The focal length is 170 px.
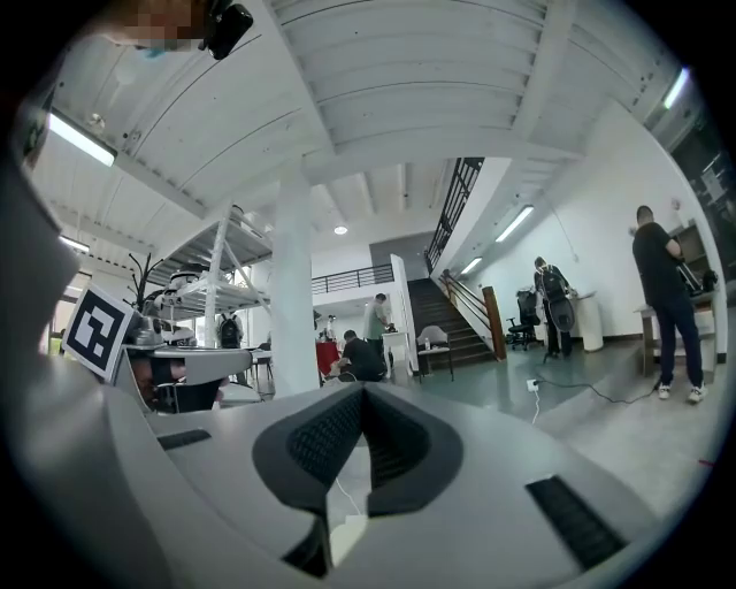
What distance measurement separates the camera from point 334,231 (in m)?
6.965

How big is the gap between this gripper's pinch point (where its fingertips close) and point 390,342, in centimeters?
267.1

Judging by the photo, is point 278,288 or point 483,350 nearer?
point 278,288

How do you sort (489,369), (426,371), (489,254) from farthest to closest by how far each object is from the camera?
(489,254)
(426,371)
(489,369)

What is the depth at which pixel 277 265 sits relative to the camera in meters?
1.114

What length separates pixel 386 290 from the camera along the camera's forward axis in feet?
19.998

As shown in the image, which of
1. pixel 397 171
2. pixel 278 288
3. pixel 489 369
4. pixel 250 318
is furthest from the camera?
pixel 250 318

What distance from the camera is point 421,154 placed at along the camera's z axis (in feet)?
4.188

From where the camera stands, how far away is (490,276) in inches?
151.80

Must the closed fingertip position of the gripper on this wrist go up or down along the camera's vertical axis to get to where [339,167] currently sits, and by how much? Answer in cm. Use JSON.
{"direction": "up", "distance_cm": 118.1}

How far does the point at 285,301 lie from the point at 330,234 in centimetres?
651.1

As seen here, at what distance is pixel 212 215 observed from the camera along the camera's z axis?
155.8 cm

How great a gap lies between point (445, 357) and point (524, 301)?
1.854m

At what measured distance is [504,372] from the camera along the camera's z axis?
66.27 inches

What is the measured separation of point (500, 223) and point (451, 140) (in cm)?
228.6

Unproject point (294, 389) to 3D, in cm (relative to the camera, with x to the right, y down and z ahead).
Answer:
(-44.5, 59.0, 94.4)

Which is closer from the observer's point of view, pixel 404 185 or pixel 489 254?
pixel 489 254

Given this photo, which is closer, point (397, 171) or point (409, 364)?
point (409, 364)

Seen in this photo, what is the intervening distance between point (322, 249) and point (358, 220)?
1.897 meters

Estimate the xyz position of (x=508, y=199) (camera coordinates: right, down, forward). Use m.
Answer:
(2.036, -1.354, 1.911)

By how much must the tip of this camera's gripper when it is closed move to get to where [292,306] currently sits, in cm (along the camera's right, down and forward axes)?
(-48.3, 3.3, 97.9)

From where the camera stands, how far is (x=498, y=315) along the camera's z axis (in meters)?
2.337

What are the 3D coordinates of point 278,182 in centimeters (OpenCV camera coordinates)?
(-83.0, -104.3, 136.3)

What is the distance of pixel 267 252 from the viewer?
1.298 metres

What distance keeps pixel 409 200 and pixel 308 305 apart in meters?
6.283

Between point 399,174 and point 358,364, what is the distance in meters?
5.444

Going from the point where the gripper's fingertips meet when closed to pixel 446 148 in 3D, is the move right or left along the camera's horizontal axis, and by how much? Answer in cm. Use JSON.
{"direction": "right", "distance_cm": 72.1}
